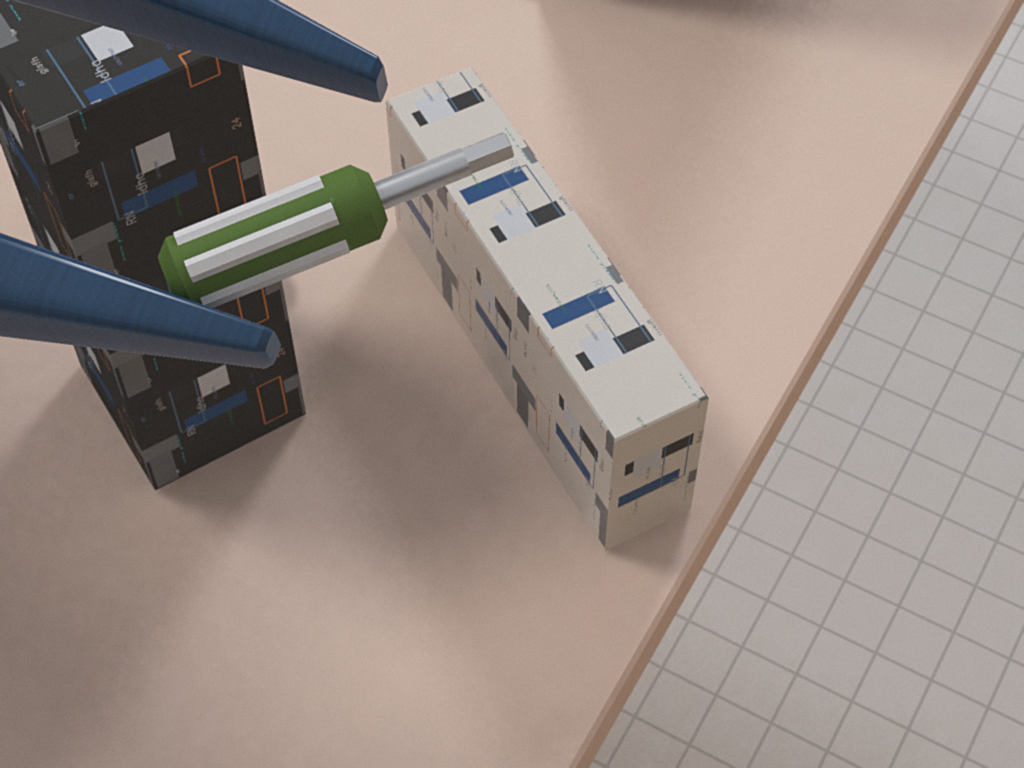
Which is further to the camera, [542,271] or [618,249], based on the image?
[618,249]

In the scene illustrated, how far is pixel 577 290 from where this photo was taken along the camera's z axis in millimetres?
656

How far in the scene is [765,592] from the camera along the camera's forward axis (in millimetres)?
1480

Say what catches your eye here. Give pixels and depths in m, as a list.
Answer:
- box [113,198]: 0.567 m

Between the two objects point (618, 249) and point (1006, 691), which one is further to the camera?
point (1006, 691)

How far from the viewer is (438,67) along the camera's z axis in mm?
828

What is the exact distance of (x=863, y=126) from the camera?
2.649ft

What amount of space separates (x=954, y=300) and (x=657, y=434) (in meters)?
1.076

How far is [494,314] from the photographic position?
27.23 inches

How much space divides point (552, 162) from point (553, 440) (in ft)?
0.529

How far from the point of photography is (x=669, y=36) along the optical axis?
83.9cm

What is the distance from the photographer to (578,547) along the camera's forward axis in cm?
68.9

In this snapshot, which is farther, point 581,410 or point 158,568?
point 158,568

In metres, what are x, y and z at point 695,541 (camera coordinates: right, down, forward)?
(0.071, 0.061, 0.690)

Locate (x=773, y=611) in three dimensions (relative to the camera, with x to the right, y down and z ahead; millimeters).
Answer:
(215, 187, 1470)

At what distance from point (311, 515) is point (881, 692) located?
33.30 inches

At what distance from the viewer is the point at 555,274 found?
0.660 m

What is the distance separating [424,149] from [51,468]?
7.65 inches
